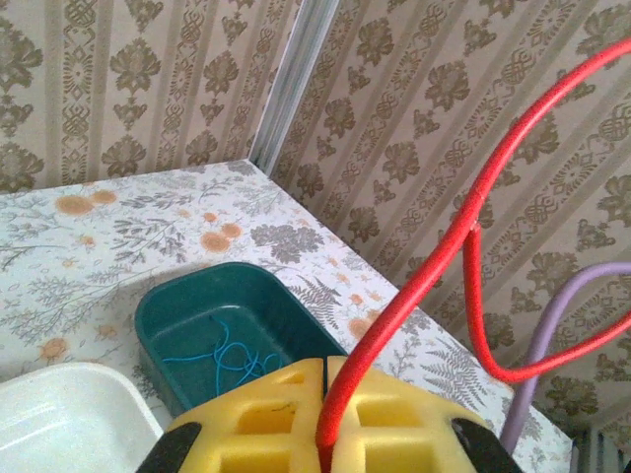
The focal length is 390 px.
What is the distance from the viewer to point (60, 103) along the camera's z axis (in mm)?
452

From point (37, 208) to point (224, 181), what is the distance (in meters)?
0.278

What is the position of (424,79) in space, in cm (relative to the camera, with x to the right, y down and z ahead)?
(16.0, -23.9, 57.8)

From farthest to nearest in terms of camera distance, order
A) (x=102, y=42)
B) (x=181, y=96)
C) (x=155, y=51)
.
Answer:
(x=181, y=96) > (x=155, y=51) > (x=102, y=42)

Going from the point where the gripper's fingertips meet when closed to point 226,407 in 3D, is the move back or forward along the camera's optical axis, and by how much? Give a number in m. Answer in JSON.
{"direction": "back", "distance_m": 0.024}

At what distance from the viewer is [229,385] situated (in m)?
0.382

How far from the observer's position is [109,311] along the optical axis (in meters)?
0.395

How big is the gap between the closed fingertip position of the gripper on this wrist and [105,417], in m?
0.290

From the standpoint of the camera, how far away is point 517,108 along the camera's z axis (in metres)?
0.518

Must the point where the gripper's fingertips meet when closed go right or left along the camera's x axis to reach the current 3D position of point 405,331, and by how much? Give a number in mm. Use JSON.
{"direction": "right", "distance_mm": 125}

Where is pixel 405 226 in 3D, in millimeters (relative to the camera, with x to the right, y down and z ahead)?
(149, -19, 661)

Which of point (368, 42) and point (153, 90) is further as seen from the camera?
point (368, 42)

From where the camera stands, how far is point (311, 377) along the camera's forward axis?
80 millimetres

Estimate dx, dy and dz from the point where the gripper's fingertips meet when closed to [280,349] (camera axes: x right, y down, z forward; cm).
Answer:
(-4.6, 9.4, 34.5)

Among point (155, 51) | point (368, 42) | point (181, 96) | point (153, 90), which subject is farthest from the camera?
point (368, 42)

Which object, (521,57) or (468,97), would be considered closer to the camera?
(521,57)

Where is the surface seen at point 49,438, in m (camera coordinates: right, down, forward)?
(-0.205, 0.153, 0.290)

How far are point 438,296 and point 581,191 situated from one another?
0.874 ft

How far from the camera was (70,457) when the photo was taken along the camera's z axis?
288 mm

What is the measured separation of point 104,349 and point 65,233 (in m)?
0.167

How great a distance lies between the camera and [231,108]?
66.6 centimetres

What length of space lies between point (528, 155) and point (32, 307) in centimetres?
61.3

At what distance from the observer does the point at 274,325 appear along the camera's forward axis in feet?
1.459

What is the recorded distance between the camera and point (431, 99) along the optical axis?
0.580 meters

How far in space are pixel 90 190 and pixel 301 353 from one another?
358mm

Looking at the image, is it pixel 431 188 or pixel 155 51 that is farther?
pixel 431 188

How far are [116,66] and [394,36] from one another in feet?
1.306
